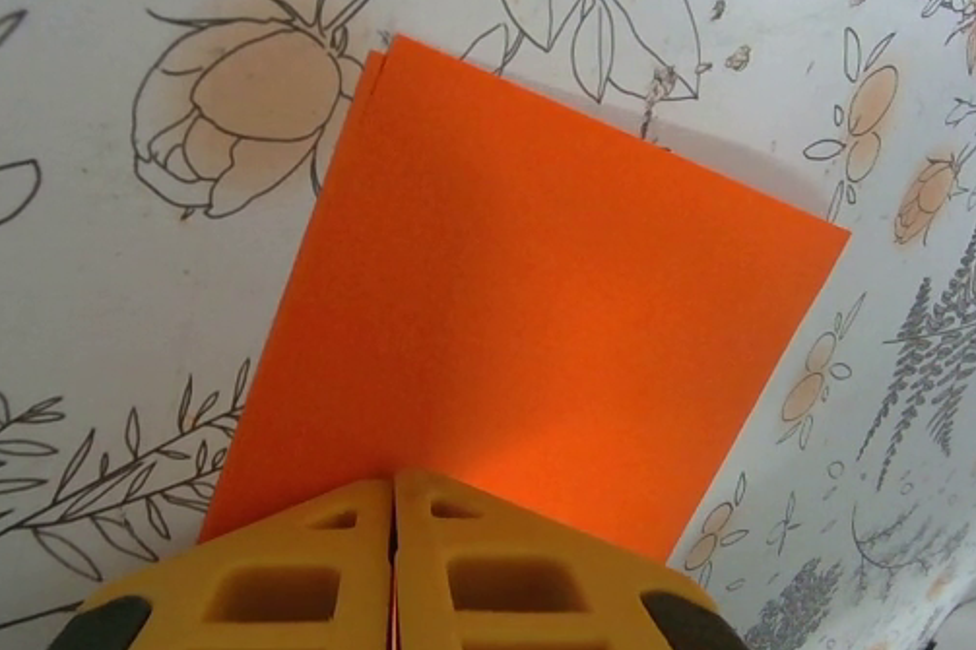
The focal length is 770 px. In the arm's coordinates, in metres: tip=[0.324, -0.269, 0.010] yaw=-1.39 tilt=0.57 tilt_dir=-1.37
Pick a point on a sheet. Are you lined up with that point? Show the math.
Sheet: pixel (542, 286)
Going straight down, the gripper lands at: (388, 506)
Gap right in the picture ≈ 0.020 m
Gap up in the picture ≈ 0.026 m
Picture right, in the arm's axes = (cos(yaw), sin(yaw)) = (cos(-1.39), sin(-1.39)) = (0.180, -0.984)
Picture up, in the arm's axes = (-sin(yaw), cos(yaw)) = (0.984, 0.180)
Move = gap right * picture right + gap up * picture up = 0.020 * (0.180, -0.984) + 0.026 * (0.984, 0.180) = (0.029, -0.015) m
New position = tip + move = (0.324, -0.269) + (0.029, -0.015) = (0.353, -0.284) m
Distance to move = sqrt(0.029^2 + (-0.015)^2) = 0.033 m
Lined up (within 0.02 m)? 0.033 >= 0.02, so no
